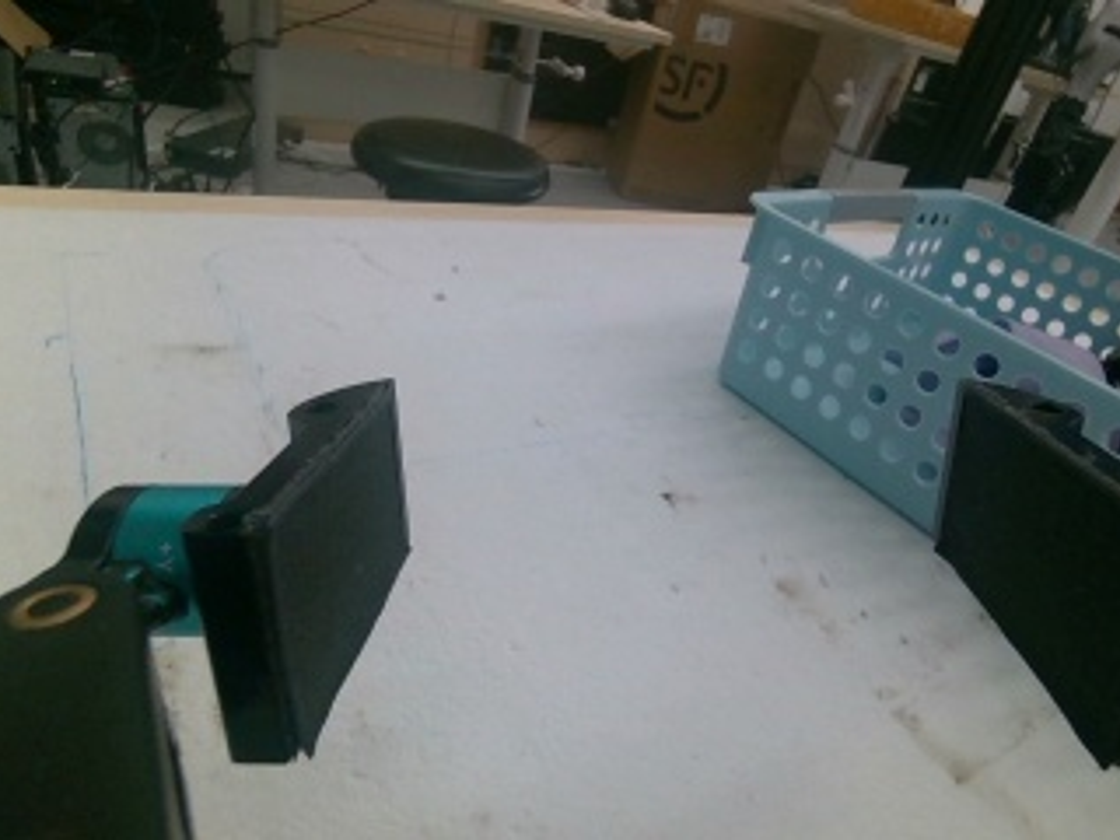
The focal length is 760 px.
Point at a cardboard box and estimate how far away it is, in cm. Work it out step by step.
Pixel: (715, 85)
Endpoints: (632, 86), (782, 135)
Size in the image = sqrt((782 - 632)^2 + (135 - 86)^2) = 158 px
Real size: about 54.9 cm
Depth = focal length * real size / size in the image = 760 * 54.9 / 158 = 264.1 cm
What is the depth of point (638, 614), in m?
0.220
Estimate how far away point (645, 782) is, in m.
0.178
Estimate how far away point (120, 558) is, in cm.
7.3
